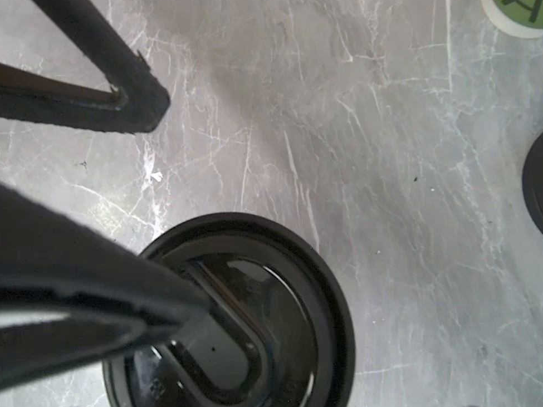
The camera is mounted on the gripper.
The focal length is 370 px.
1. What's the as-the-crow-flies distance from the lid at column 229, row 352 to the surface at column 208, row 397 (centimeters)?
around 1.4 cm
2. What's the as-the-crow-flies distance from the surface at column 304, row 75 to the surface at column 344, row 358 (centimeters)?
around 19.0 cm
3. What's the as-the-crow-flies distance from the surface at column 276, row 174 to the surface at column 407, row 55 (centimeters)?
around 11.9 cm
4. What's the as-the-crow-flies distance from the surface at column 370, row 58 to the surface at column 118, row 381 (centimeters)?
around 23.6 cm
5. In this image, is the lid at column 229, row 352 over 20 cm away from the camera? Return a boolean.
false
6. i need the depth for the surface at column 208, row 397
Report lengths in centimeters.
around 11.5 cm
7. So how far away from us is the surface at column 304, row 75 in this picture (centimeters)?
around 26.2 cm
